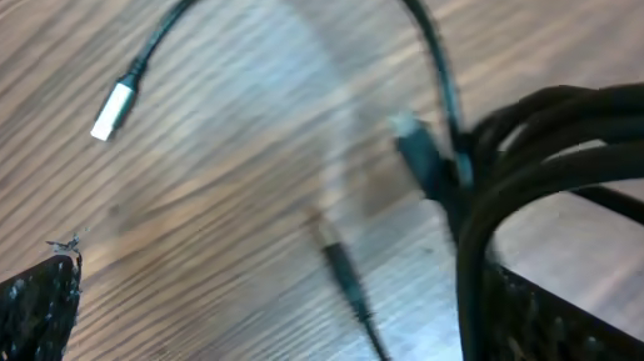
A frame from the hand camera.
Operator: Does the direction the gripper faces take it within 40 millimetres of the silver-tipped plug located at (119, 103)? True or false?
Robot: false
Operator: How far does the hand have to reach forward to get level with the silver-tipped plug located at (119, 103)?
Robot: 118 millimetres
